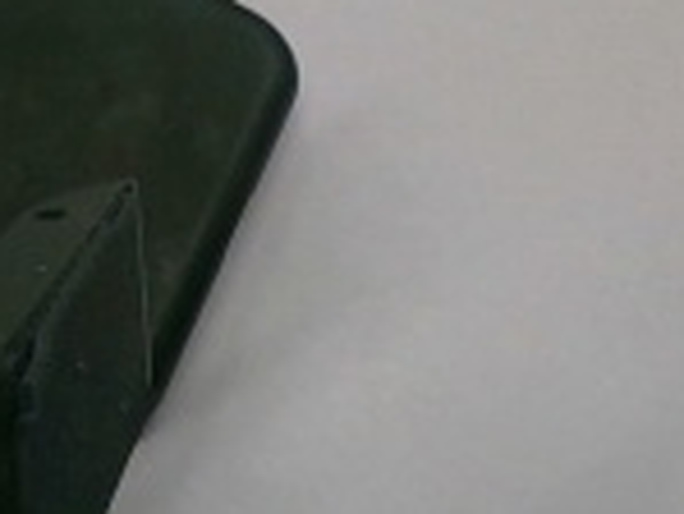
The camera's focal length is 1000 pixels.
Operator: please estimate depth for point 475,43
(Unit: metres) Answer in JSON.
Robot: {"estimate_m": 0.197}
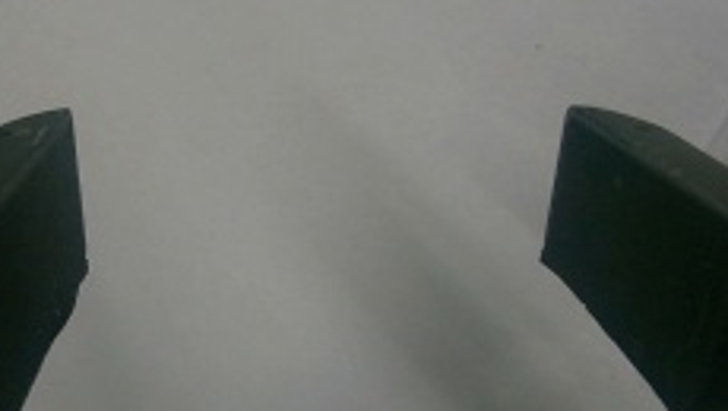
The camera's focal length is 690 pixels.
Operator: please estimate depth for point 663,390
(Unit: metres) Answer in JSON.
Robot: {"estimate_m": 0.089}
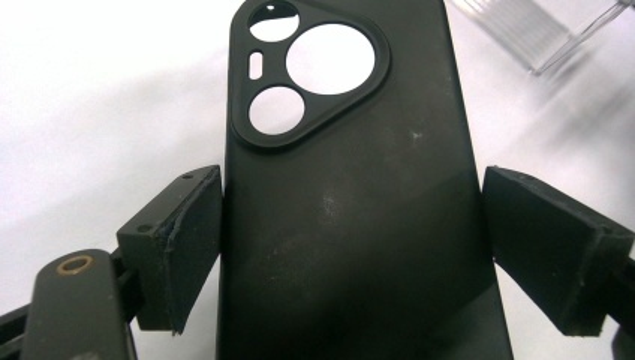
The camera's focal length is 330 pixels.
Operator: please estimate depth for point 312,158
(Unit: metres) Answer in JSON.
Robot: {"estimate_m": 0.096}
